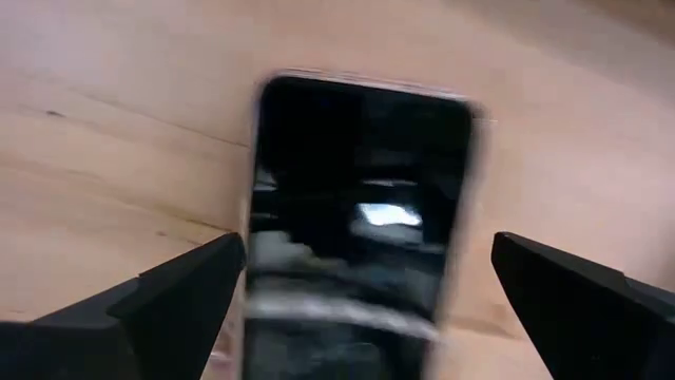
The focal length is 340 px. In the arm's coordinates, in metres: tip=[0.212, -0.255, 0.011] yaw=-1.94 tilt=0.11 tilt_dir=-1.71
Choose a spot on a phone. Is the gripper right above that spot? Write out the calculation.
Phone: at (353, 221)
Where the gripper would land: (362, 227)
Gap right in the image ~ -0.003 m
Gap up in the image ~ 0.003 m
Image right, in the arm's axes = (cos(yaw), sin(yaw)) = (cos(-1.94), sin(-1.94)) = (-0.361, -0.933)
Image up, in the arm's axes = (-sin(yaw), cos(yaw)) = (0.933, -0.361)
Move = gap right * image right + gap up * image up = -0.003 * (-0.361, -0.933) + 0.003 * (0.933, -0.361) = (0.004, 0.002) m
New position = tip + move = (0.212, -0.255) + (0.004, 0.002) = (0.216, -0.253) m
Distance to move = sqrt(0.004**2 + 0.002**2) = 0.004 m
Lined up (within 0.02 m)? 0.004 < 0.02, so yes
